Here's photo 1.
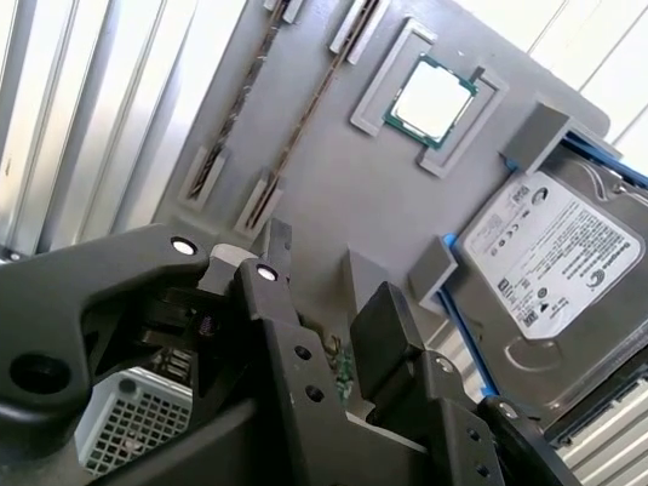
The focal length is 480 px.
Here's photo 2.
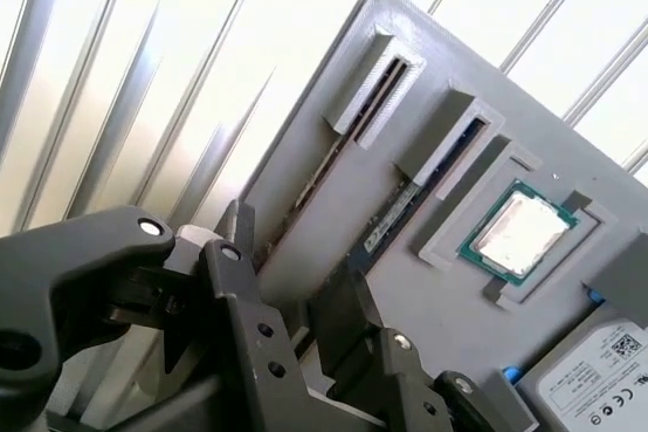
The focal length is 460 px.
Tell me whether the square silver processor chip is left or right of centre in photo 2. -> right
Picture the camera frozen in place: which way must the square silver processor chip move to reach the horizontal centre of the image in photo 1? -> left
